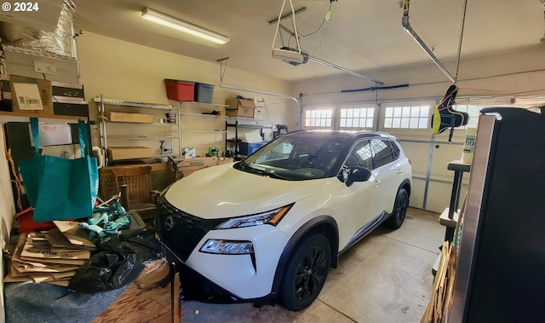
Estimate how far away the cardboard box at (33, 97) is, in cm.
107.6
